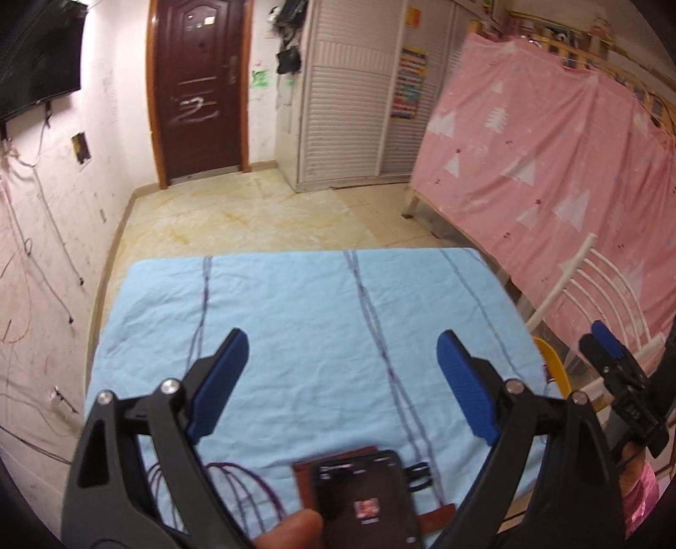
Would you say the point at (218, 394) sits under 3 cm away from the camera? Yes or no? no
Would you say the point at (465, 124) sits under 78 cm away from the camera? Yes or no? no
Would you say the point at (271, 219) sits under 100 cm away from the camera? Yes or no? no
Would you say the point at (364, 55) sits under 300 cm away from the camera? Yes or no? yes
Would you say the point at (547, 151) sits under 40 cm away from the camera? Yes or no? no
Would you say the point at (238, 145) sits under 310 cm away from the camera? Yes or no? yes
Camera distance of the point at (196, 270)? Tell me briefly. From where the picture was taken, the point at (196, 270) is about 32 cm away.
